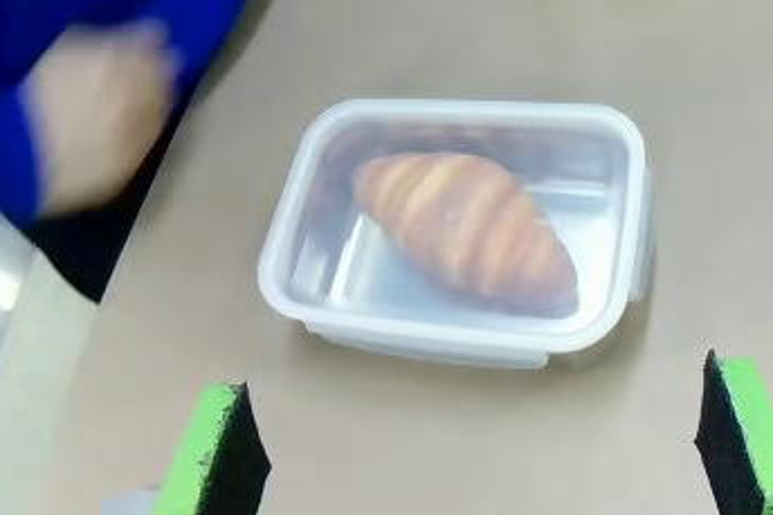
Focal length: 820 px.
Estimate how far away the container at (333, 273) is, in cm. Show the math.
Real size ≈ 19.5 cm
Edges: (269, 228), (649, 239)
Apparent size = √((649 − 269)² + (239 − 228)²) = 380 px
Depth = focal length × real size / apparent size = 820 × 19.5 / 380 = 42.1 cm
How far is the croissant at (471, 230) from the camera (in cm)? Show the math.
Real size ≈ 6.6 cm
Edges: (428, 275), (517, 185)
Apparent size = √((517 − 428)² + (275 − 185)²) = 127 px
Depth = focal length × real size / apparent size = 820 × 6.6 / 127 = 42.6 cm
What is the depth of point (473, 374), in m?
0.42
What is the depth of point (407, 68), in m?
0.54
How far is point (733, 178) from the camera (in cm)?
44.0
